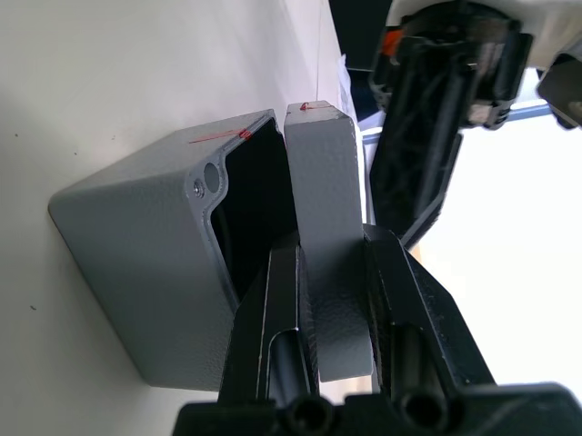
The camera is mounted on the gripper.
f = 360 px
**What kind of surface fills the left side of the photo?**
It is a plain, pale, off-white surface with a few small dark specks.

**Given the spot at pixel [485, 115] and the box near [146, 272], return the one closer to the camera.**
The closer one is the box near [146, 272].

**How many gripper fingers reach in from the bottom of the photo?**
Two fingers

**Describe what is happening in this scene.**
A black two-fingered gripper holds a flat grey piece upright beside an open grey box with a dark interior. Both the piece and the box have red marks near their top edges. They are set against a pale surface, with a blurry black and grey mechanical object at the upper right.

